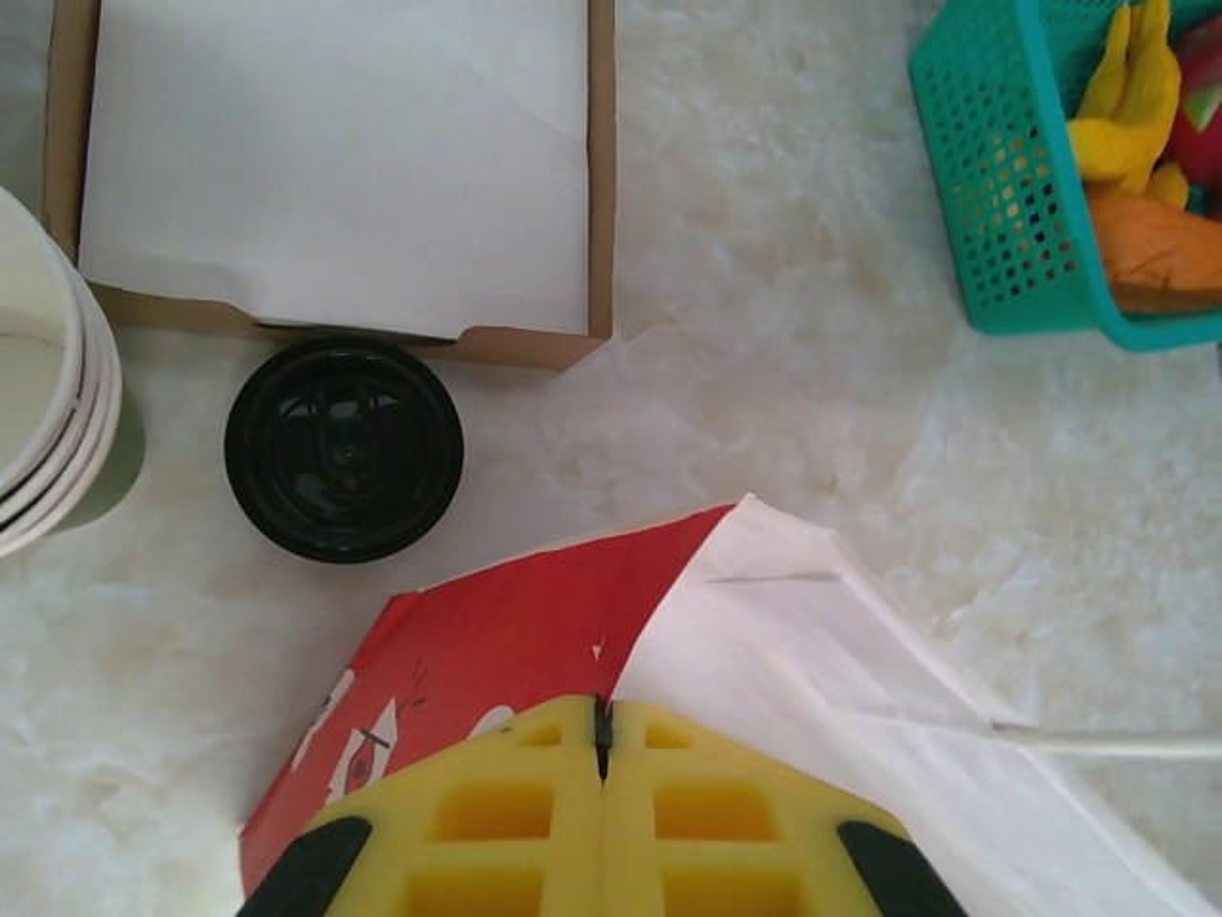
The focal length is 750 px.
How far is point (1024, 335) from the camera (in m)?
0.496
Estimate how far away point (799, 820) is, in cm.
6.4
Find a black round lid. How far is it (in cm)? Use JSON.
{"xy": [340, 434], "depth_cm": 30.8}
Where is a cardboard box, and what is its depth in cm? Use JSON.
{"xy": [73, 33], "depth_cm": 27.0}
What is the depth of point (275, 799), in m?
0.268
